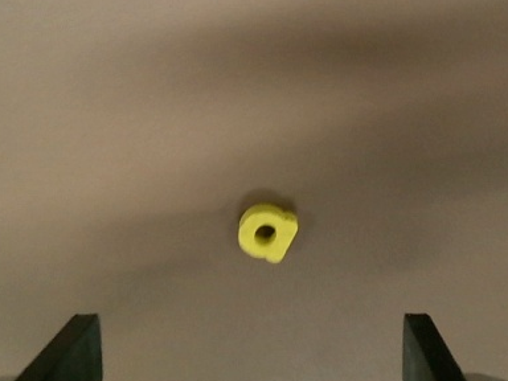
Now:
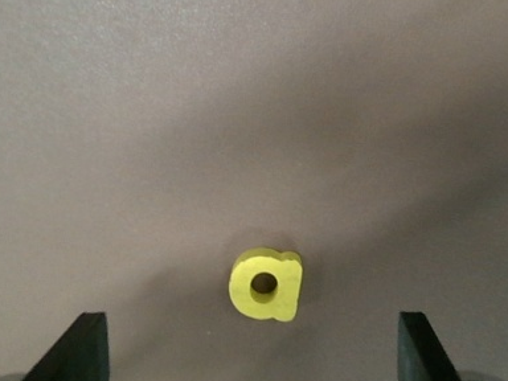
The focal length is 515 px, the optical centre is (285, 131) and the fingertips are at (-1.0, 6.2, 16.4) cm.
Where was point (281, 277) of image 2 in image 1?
[280, 231]
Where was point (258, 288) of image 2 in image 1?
[260, 234]
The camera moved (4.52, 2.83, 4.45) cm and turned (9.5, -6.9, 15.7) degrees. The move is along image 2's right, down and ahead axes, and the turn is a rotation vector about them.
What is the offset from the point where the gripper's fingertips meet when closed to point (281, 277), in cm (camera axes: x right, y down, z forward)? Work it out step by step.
Same point in image 1: (280, 231)
Lens distortion: small
Corrected for the turn = (280, 231) rotated by (-9.5, 6.9, -15.7) degrees = (384, 313)
Parallax in x = 384 - 281 = 103 px
Pixels from centre = 384 - 285 = 99 px
Depth = (focal length * move right - pixels from centre * move ahead) / parallax = (515 * 4.52 - 99 * 4.45) / 103 = (2327.8 - 440.55) / 103 = 1887.25 / 103 = 18.3 cm
Right of the camera = (x - centre x) * depth / focal length = (281 - 285) * 18.3 / 515 = -0.1 cm
Down from the camera = (y - centre y) * depth / focal length = (277 - 131) * 18.3 / 515 = 5.2 cm
From the fingertips = (right, down, depth) - fingertips = (-0.1, 5.2, 18.3) - (-1.0, 6.2, 16.4) = (0.9, -1.0, 1.9) cm
Would closing now pinch that exact spot? no
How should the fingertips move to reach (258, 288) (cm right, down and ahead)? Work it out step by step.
Same point in image 1: (260, 234)
Lens distortion: small
Corrected for the turn = (260, 234) rotated by (-9.5, 6.9, -15.7) degrees = (364, 321)
Parallax in x = 364 - 258 = 106 px
Pixels from centre = 364 - 285 = 79 px
Depth = (focal length * move right - pixels from centre * move ahead) / parallax = (515 * 4.52 - 79 * 4.45) / 106 = (2327.8 - 351.55) / 106 = 1976.25 / 106 = 18.6 cm
Right of the camera = (x - centre x) * depth / focal length = (258 - 285) * 18.6 / 515 = -1.0 cm
Down from the camera = (y - centre y) * depth / focal length = (288 - 131) * 18.6 / 515 = 5.7 cm
From the fingertips = (right, down, depth) - fingertips = (-1.0, 5.7, 18.6) - (-1.0, 6.2, 16.4) = (0.0, -0.5, 2.2) cm
Would closing now pinch that exact spot? no
